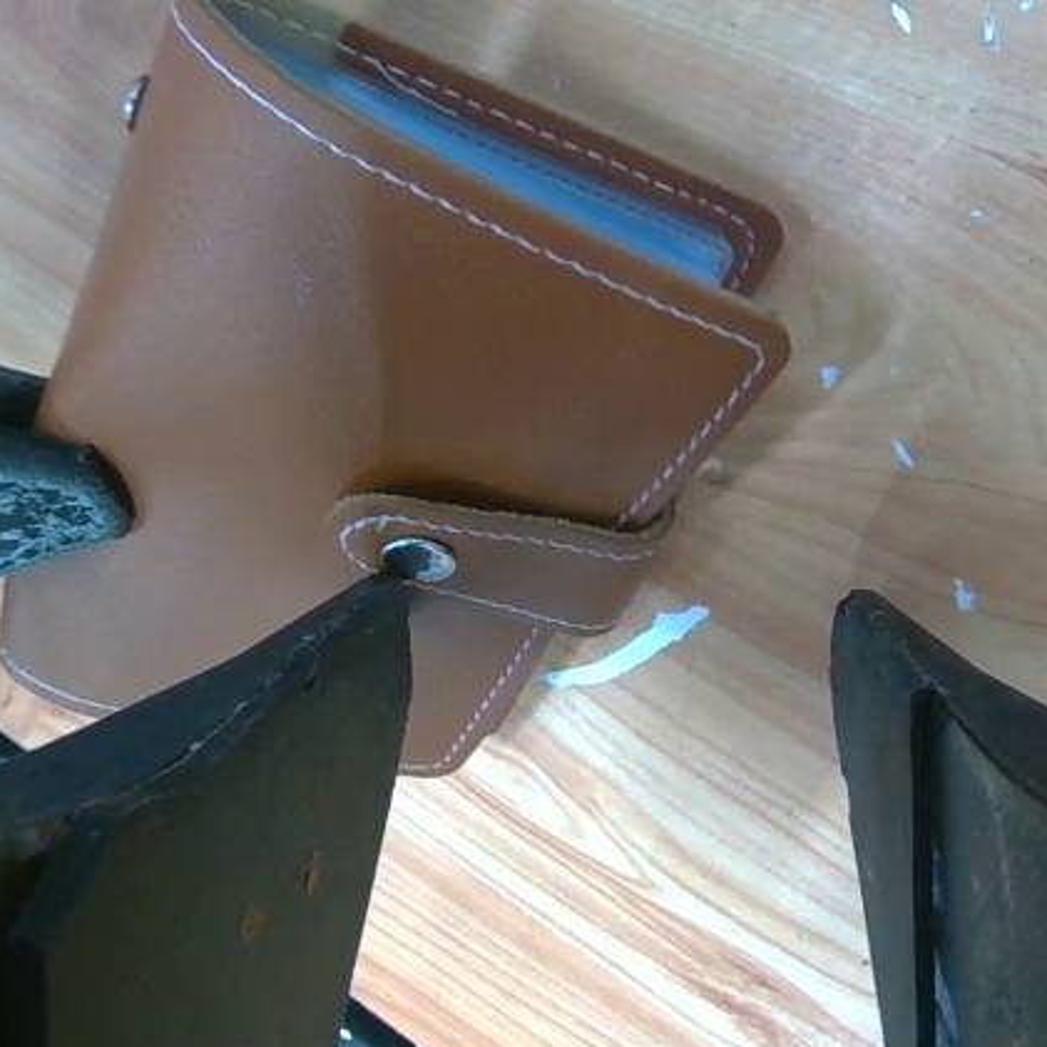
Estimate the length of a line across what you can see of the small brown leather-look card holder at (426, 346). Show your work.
Real size ≈ 7.5 cm
Edge pixels: (75, 312), (669, 510)
Size in pixels = √((669 - 75)² + (510 - 312)²) = 626 px
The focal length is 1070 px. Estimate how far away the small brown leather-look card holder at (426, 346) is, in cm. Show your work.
Distance from the camera = focal length × real size / size in pixels = 1070 × 7.5 / 626 = 12.8 cm
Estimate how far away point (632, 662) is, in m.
0.170
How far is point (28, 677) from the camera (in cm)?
15.6
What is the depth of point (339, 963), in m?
0.116
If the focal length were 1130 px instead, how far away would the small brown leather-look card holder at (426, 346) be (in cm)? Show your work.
Distance from the camera = focal length × real size / size in pixels = 1130 × 7.5 / 626 = 13.5 cm
